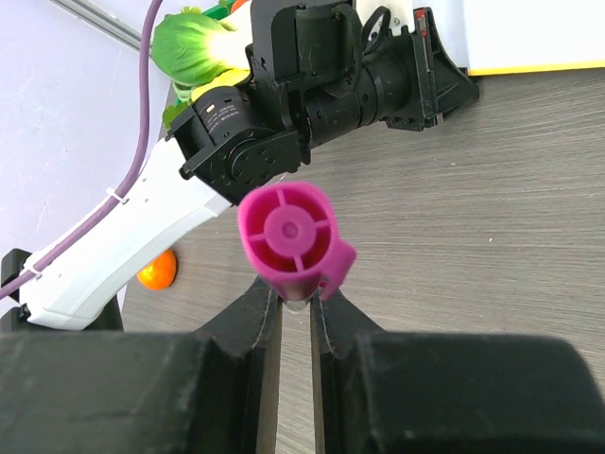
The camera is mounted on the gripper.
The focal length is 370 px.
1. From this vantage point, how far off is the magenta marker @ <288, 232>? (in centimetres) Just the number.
7.4
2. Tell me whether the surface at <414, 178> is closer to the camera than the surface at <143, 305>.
Yes
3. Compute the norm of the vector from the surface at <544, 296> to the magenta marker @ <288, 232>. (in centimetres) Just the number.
32.9
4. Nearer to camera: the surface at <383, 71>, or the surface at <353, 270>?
surface at <383, 71>
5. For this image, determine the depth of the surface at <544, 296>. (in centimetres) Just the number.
31.8
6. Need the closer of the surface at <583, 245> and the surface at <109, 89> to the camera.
surface at <583, 245>
